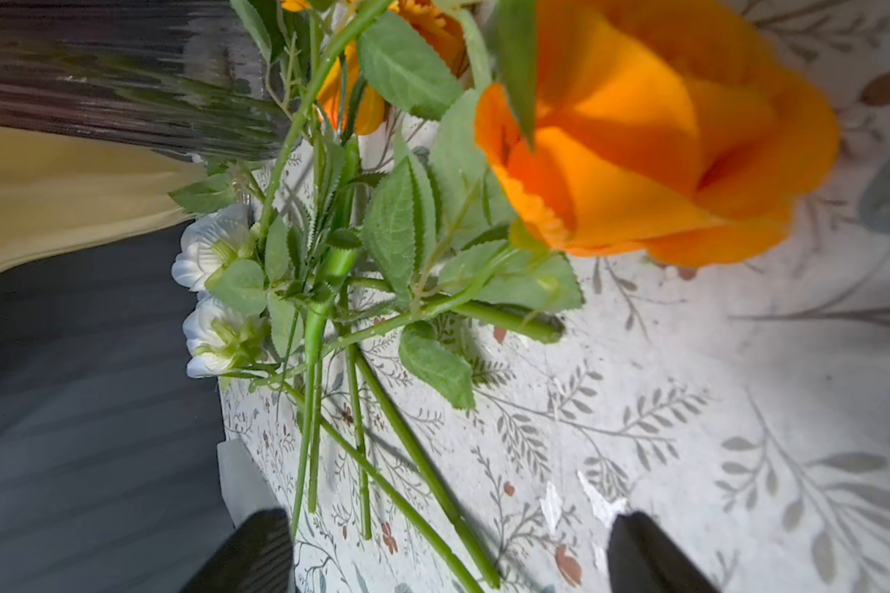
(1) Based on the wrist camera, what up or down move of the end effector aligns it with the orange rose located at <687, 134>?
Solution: up: 6.8 centimeters
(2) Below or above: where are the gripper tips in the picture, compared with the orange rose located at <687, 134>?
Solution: below
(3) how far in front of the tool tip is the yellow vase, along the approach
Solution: 27.9 centimeters
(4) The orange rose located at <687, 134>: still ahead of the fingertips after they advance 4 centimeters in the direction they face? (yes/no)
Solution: no
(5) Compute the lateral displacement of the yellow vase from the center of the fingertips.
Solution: left: 33.4 centimeters
